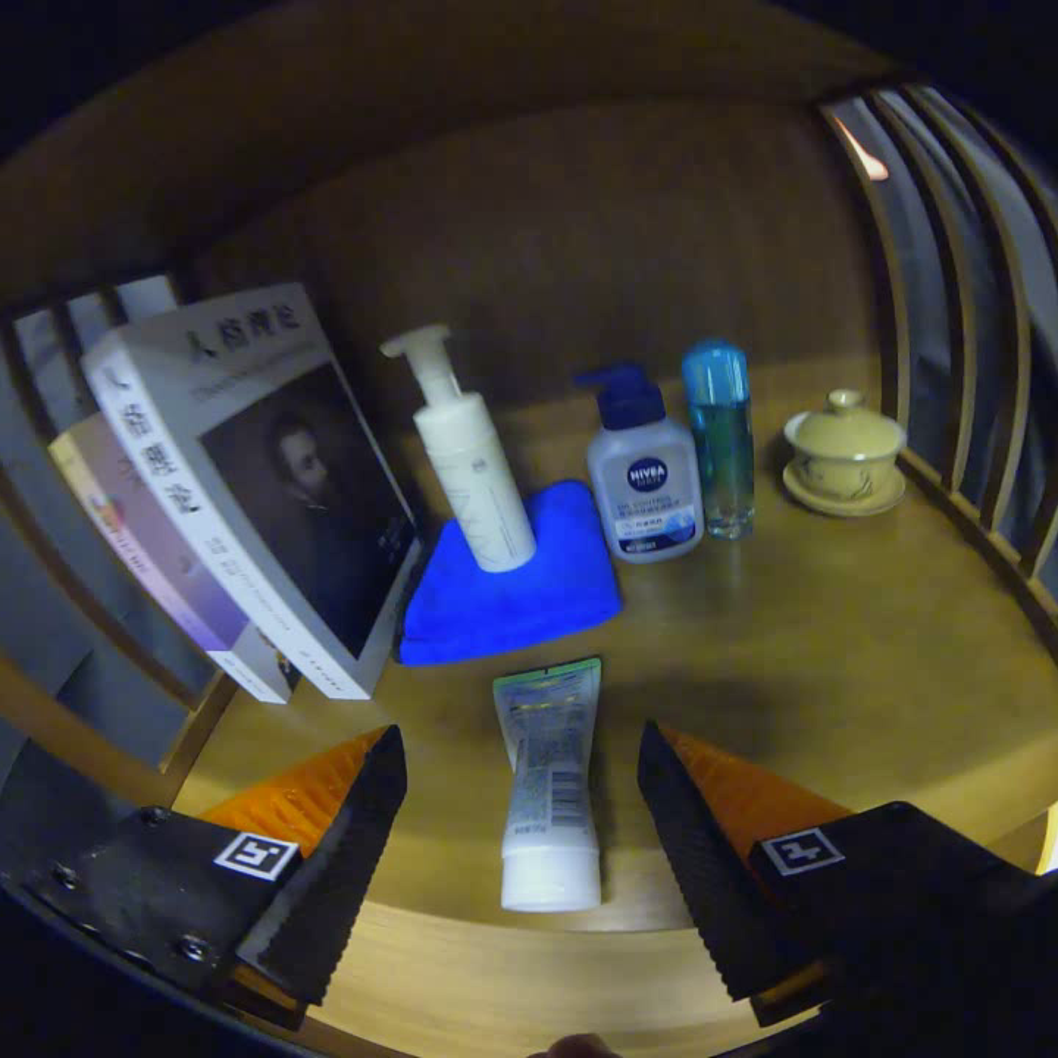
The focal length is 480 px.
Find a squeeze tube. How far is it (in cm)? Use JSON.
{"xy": [548, 782], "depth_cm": 16.7}
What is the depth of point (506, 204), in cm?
23.7
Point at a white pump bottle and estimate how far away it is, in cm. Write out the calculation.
Position in the image: (469, 456)
Opposite edges: (430, 464), (497, 434)
Span in the image = √((497 − 430)² + (464 − 434)²) = 73 px
True span ≈ 4.2 cm
Distance from the camera = focal length × true span / span in the image = 480 × 4.2 / 73 = 27.6 cm
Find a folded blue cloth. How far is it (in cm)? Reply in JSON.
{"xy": [517, 588], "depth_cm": 28.0}
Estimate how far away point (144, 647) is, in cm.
23.5
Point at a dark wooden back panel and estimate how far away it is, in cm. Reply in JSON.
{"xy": [576, 235], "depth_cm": 25.0}
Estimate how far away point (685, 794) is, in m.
0.099
